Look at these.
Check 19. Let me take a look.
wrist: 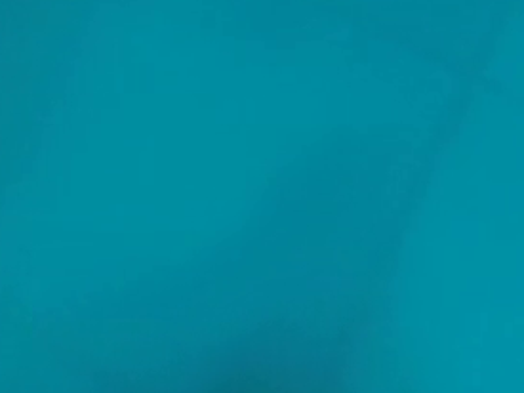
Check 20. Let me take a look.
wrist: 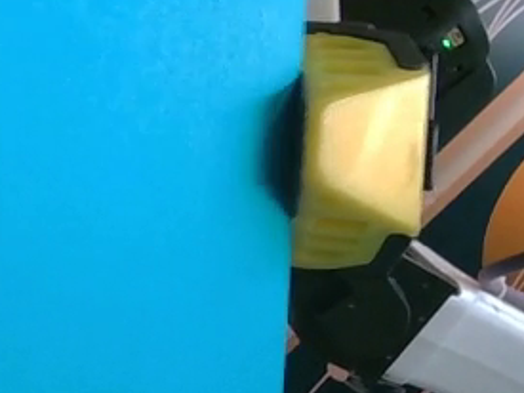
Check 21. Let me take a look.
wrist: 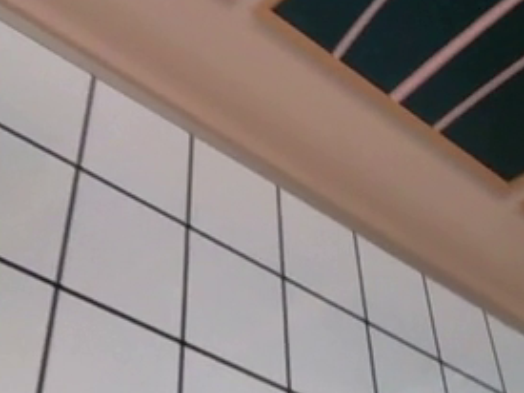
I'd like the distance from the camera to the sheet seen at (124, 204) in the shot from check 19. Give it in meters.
0.153 metres.
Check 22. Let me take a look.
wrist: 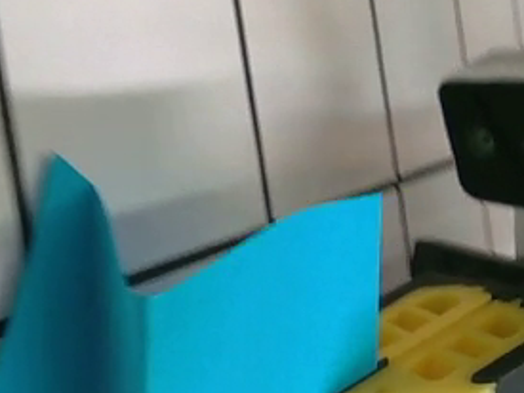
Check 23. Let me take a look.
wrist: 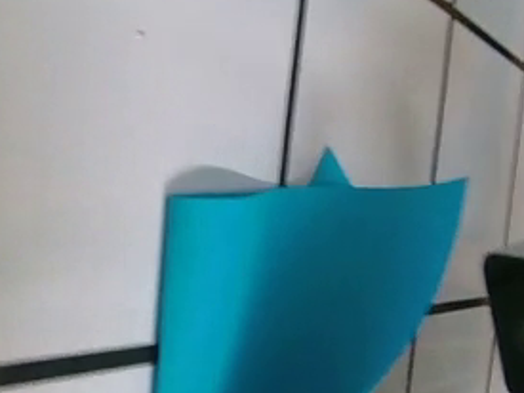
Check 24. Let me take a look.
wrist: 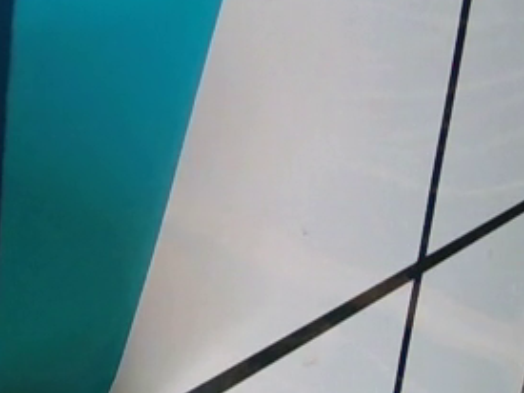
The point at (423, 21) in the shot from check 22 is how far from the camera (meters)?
0.371 metres.
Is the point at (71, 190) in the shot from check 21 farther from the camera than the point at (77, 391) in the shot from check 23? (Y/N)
Y.
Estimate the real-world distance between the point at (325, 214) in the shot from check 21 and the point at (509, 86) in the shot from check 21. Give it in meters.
0.189 metres.
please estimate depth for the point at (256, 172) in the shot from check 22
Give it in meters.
0.247 metres.
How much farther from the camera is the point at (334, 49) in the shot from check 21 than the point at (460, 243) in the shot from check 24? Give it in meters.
0.446 metres.
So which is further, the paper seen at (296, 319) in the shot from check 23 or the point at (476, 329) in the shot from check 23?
The point at (476, 329) in the shot from check 23.
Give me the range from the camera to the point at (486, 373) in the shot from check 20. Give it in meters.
0.375 metres.
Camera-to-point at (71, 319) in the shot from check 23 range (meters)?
0.121 metres.
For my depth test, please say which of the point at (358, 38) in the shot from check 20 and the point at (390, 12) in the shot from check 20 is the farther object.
The point at (390, 12) in the shot from check 20.
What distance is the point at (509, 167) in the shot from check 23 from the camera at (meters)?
0.344 metres.
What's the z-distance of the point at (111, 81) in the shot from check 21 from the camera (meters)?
0.595 metres.
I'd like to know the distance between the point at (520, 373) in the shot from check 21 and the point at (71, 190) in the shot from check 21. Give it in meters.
0.547 metres.
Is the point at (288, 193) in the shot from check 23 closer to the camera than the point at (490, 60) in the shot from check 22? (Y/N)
Y.
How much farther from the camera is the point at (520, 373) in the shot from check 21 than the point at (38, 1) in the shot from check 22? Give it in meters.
0.662 metres.
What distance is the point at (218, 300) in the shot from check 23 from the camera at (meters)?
0.158 metres.
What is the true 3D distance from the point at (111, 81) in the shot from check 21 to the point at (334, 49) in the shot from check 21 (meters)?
0.183 metres.
